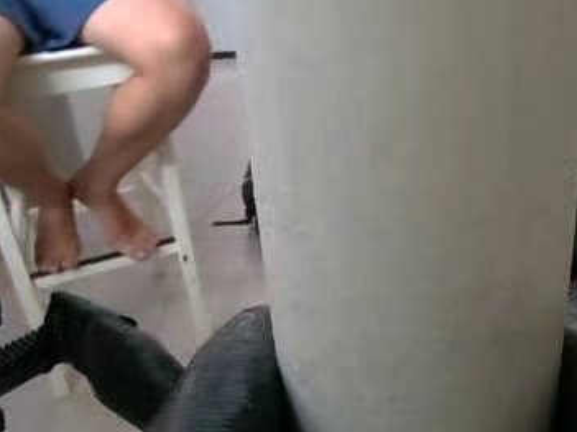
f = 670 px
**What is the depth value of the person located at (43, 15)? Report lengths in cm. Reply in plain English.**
It's about 103.8 centimeters away.

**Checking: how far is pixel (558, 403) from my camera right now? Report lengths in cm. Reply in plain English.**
7.2 centimeters, roughly.

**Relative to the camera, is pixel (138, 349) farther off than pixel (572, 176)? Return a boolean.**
true

